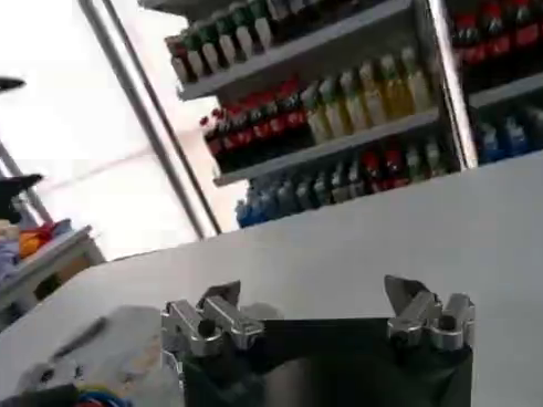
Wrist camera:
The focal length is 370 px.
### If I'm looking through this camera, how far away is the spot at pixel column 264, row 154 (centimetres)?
145.1 centimetres or so.

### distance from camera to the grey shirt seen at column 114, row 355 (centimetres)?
It's 43.5 centimetres away.

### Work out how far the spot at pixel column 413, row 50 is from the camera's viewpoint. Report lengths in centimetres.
The spot at pixel column 413, row 50 sits about 114.4 centimetres away.

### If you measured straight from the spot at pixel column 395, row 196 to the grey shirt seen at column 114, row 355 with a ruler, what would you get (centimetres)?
Around 41.9 centimetres, point to point.

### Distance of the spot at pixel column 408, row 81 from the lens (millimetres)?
That's 1169 millimetres.

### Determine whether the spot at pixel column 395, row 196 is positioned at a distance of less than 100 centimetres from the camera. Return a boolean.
true

